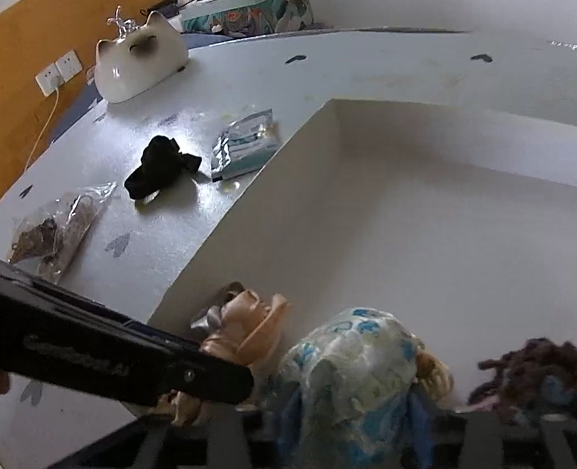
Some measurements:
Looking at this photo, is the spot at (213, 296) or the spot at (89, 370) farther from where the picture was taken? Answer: The spot at (213, 296)
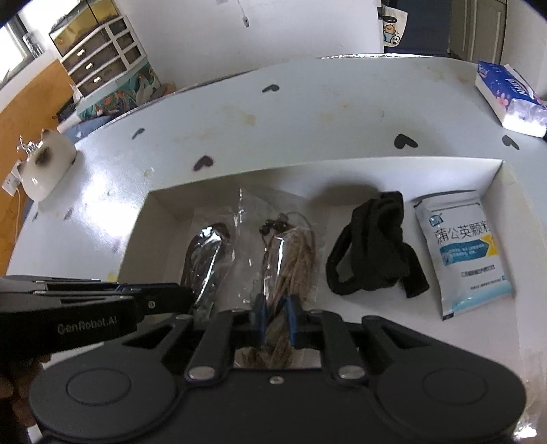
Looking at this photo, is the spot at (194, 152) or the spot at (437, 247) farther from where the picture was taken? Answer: The spot at (194, 152)
